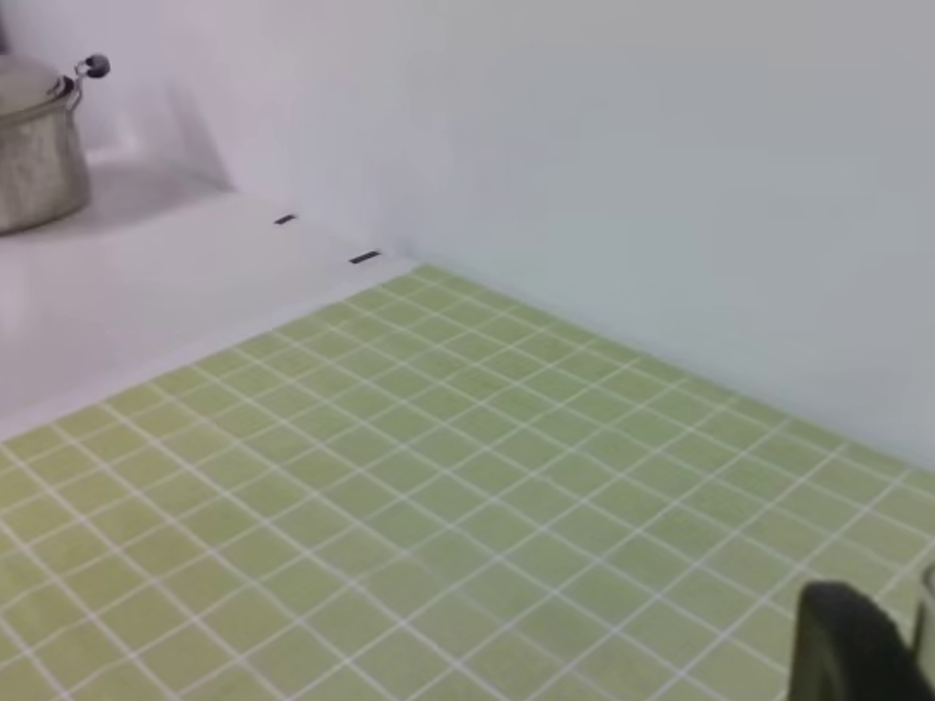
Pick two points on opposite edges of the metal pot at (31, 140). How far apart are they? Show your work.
True size ≈ 16.9 cm
Edges: (53, 69), (53, 221)
Size in the image = 221 - 69 = 152 px
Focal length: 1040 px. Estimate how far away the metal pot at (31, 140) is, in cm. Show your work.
Depth = focal length · true size / size in the image = 1040 · 16.9 / 152 = 115.6 cm
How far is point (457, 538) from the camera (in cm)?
66.5
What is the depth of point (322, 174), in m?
1.081
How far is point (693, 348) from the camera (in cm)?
82.3
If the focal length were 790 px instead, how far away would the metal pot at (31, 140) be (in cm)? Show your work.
Depth = focal length · true size / size in the image = 790 · 16.9 / 152 = 87.8 cm
